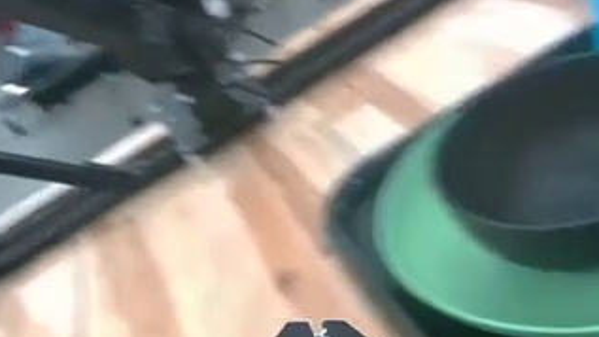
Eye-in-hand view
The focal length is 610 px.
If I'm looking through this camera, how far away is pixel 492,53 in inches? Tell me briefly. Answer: The camera's distance to pixel 492,53 comes out to 25.0 inches.
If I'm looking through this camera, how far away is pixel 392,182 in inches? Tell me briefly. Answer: The camera's distance to pixel 392,182 comes out to 18.1 inches.
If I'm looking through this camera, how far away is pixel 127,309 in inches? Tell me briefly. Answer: The camera's distance to pixel 127,309 comes out to 21.6 inches.
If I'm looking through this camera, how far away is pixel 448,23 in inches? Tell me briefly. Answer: The camera's distance to pixel 448,23 comes out to 28.7 inches.
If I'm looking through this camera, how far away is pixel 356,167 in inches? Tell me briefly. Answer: The camera's distance to pixel 356,167 comes out to 20.9 inches.
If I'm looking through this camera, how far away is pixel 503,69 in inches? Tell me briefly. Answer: The camera's distance to pixel 503,69 comes out to 23.7 inches.
